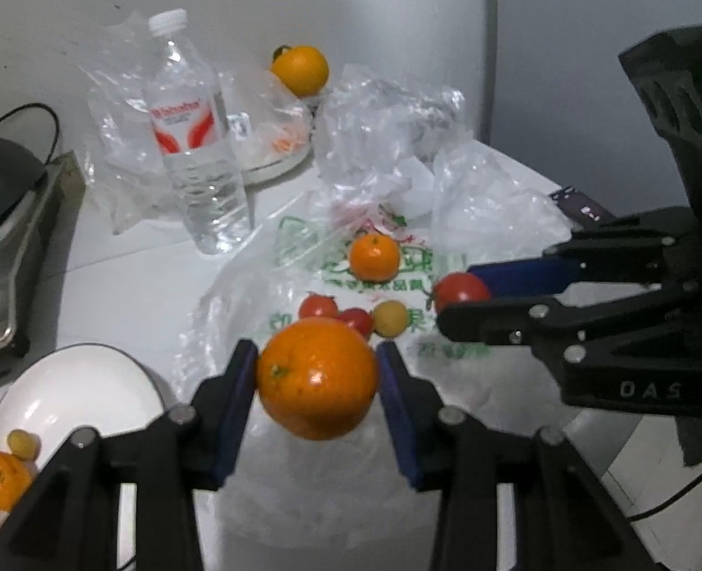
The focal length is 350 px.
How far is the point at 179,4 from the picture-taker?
37.2cm

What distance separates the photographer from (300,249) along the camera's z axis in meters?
0.28

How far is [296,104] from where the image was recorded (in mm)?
381

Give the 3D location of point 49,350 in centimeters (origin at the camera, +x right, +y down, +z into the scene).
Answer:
(-27.8, 6.8, 22.5)

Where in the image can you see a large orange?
(317,379)

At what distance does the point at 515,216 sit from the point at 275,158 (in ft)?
0.89

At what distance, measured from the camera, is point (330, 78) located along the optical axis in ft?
1.96

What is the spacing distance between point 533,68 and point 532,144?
0.483ft

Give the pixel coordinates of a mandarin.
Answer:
(1, 479)

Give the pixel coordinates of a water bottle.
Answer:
[196, 138]

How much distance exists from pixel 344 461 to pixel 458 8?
915mm

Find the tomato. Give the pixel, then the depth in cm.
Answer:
(460, 291), 15.1 cm

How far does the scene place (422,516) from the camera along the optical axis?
15.4 centimetres

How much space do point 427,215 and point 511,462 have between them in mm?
252

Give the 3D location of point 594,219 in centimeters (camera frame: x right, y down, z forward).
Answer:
(28.7, -7.0, 32.2)

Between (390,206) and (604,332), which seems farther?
(390,206)

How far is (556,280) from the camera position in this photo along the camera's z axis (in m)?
0.14

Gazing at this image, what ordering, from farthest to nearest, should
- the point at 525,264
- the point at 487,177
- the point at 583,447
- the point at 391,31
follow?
the point at 391,31, the point at 487,177, the point at 583,447, the point at 525,264

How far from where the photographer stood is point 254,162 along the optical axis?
36.6 cm

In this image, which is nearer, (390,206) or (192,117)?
(192,117)

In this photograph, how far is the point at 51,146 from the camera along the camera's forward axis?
1.290ft
